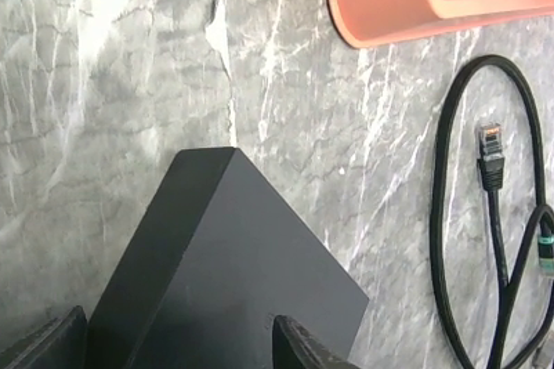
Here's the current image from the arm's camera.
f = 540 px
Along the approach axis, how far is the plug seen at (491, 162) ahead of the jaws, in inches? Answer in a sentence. Along where the gripper points, the separation between its tips and the plug seen at (491, 162) is 7.7 inches.
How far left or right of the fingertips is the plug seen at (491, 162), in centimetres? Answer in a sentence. Taken left-right from the claw, the plug seen at (491, 162) is located 19.6 centimetres to the right.
